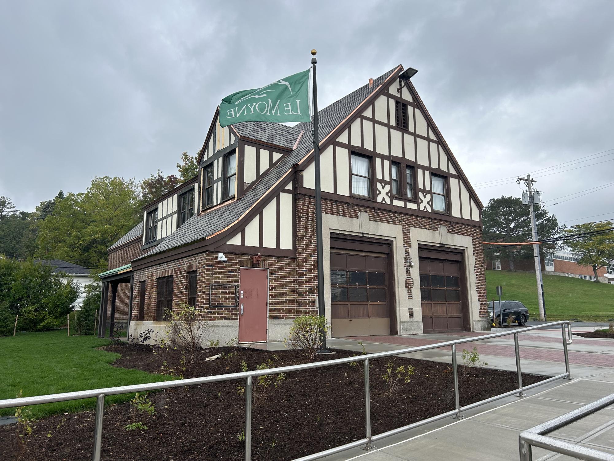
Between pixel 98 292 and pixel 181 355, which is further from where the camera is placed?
pixel 98 292

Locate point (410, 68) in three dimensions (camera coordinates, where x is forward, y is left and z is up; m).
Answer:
(18.28, -4.40, 6.85)

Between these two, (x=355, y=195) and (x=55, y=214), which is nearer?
(x=355, y=195)

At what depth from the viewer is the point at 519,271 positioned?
72.8 meters

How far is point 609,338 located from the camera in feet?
49.7

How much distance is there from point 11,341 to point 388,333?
15759 millimetres

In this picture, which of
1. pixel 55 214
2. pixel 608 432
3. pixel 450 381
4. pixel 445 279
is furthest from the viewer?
pixel 55 214

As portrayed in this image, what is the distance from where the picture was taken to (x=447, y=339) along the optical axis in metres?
14.1

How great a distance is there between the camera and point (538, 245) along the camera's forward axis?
105 feet

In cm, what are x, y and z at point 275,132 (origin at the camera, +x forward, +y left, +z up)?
(1836, 136, 417)

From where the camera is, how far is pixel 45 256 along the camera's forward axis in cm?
4881

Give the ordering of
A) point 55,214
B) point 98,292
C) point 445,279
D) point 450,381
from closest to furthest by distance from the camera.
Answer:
point 450,381, point 445,279, point 98,292, point 55,214

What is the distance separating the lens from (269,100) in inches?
445

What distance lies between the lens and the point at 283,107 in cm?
1119

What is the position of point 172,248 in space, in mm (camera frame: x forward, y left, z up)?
(14695, 4589, -617)

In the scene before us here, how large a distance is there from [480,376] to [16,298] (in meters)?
25.8

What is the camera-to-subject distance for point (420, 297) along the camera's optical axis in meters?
17.4

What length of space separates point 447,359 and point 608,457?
444cm

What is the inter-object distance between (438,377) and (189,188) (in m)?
16.9

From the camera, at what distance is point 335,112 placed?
1850 cm

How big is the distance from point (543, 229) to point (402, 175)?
2280 inches

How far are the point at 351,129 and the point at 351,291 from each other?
6.05 metres

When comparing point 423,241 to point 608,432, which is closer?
point 608,432
